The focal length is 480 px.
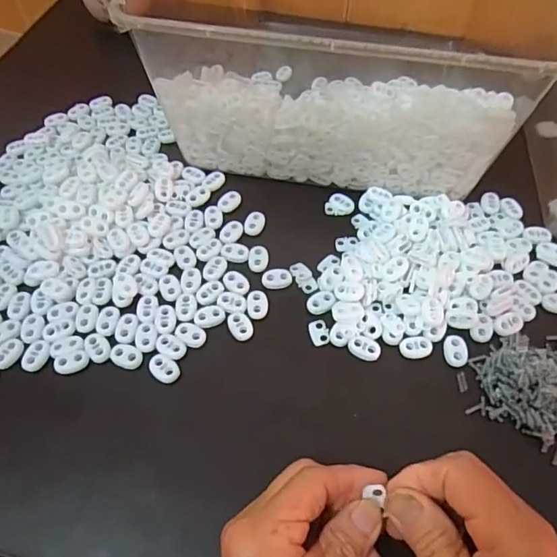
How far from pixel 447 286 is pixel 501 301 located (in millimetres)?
40

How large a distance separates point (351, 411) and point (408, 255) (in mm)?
126

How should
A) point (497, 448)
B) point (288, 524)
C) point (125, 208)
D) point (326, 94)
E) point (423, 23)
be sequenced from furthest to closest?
point (423, 23) > point (326, 94) > point (125, 208) > point (497, 448) > point (288, 524)

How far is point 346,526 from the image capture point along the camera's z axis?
23.7 cm

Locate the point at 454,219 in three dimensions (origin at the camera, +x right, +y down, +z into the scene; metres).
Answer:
(0.143, -0.048, 0.386)

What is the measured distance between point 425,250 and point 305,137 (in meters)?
0.128

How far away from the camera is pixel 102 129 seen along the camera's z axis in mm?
459

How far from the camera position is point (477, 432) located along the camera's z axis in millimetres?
309

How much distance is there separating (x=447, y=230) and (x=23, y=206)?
1.141 ft

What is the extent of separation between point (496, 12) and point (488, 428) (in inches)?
17.55

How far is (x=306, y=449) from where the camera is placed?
312 millimetres

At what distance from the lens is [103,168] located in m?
0.410

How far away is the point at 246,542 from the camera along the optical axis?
8.25 inches

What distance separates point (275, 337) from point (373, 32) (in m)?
0.427

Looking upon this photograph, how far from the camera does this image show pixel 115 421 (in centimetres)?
31.0

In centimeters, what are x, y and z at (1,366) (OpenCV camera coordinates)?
(-18.9, 6.0, 32.4)

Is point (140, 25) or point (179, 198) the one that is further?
point (179, 198)

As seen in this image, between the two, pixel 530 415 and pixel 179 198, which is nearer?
pixel 530 415

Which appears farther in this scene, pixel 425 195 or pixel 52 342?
pixel 425 195

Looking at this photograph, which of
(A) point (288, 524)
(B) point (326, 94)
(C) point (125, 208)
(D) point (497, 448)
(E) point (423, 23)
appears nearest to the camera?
(A) point (288, 524)

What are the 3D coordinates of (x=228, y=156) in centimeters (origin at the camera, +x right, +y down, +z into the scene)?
(-4.4, -10.6, 41.2)

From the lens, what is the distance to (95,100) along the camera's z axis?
0.481 metres

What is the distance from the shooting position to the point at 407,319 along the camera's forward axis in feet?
1.124
